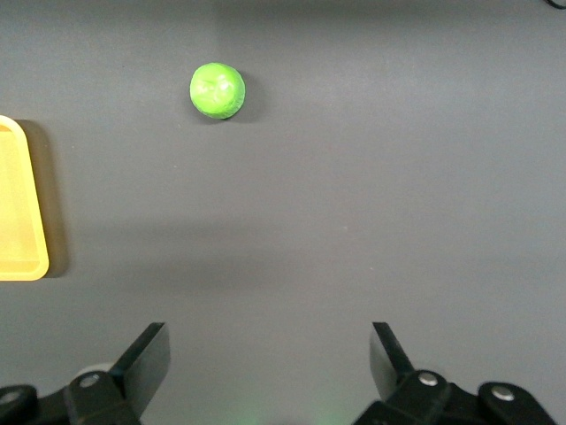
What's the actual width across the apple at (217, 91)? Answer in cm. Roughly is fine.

8 cm or so.

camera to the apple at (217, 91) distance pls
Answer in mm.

The camera is 449 mm from the apple at (217, 91).

